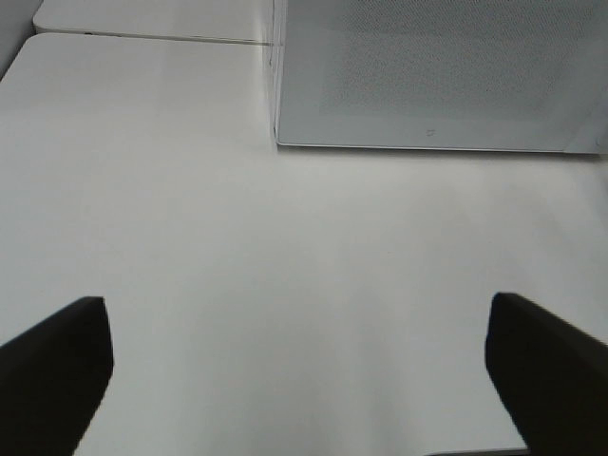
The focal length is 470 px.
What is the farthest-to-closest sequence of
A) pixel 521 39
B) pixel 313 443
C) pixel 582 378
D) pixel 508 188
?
pixel 508 188 > pixel 521 39 > pixel 313 443 > pixel 582 378

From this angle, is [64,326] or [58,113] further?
[58,113]

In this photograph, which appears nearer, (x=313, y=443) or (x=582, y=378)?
(x=582, y=378)

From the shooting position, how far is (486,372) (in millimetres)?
374

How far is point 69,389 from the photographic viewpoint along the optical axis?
0.328 ft

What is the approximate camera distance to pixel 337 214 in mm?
472

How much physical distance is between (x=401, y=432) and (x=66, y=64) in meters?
0.58

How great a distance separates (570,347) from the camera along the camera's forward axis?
0.297 ft

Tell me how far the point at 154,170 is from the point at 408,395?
1.079 ft

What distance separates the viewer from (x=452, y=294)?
0.42m

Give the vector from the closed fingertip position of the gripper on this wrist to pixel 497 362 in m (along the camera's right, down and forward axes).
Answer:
(0.048, 0.007, -0.004)

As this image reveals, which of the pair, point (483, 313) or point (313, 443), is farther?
point (483, 313)

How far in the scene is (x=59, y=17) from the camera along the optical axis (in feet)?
2.27

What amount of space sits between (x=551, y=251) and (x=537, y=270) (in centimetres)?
3.2

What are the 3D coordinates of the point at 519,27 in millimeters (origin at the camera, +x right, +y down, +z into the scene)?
(195, -162, 425)

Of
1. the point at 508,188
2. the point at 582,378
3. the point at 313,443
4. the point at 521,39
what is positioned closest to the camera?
the point at 582,378

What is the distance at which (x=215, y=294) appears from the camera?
0.40 metres

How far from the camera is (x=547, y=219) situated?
1.607 feet

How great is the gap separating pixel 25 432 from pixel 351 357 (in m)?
0.31

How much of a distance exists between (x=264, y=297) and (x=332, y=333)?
0.217 ft

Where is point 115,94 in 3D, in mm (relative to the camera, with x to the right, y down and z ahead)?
(-229, -138, 578)

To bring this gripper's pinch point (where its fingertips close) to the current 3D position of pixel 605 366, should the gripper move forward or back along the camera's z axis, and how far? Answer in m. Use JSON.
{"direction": "back", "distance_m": 0.037}

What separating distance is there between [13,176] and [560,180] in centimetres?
58.4

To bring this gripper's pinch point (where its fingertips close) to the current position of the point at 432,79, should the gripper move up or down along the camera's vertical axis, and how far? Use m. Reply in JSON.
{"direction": "up", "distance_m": 0.157}

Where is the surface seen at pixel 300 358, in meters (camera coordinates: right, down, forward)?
(-0.001, 0.119, 0.371)

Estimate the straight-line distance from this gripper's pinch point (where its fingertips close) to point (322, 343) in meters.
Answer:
0.27

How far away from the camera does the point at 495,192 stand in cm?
51.1
